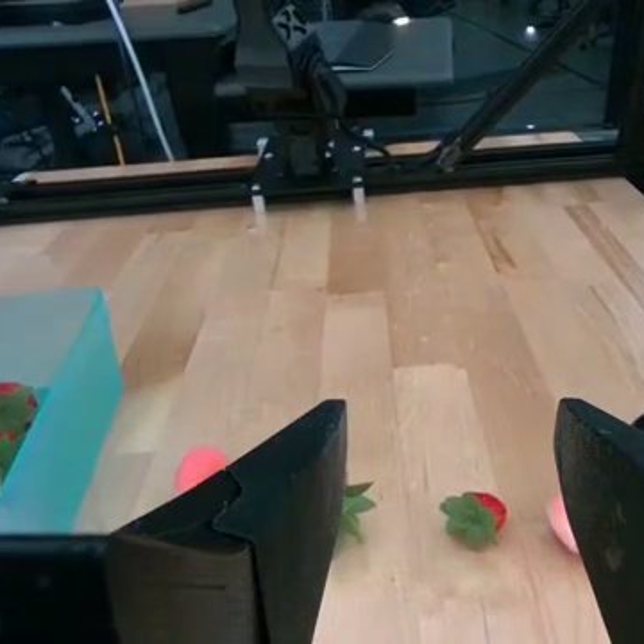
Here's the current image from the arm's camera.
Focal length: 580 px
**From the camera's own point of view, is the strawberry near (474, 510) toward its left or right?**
Right

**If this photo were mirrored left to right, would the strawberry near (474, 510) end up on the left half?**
Yes

